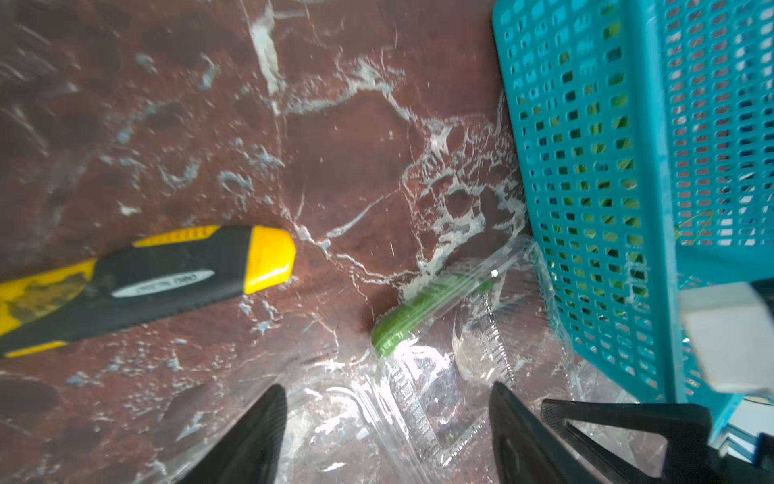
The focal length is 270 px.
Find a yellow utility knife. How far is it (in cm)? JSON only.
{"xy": [178, 271], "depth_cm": 12.3}
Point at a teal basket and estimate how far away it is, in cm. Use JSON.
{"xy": [638, 83], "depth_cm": 13.0}
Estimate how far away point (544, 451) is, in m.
0.064
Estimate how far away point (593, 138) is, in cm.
16.2
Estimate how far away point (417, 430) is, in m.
0.211
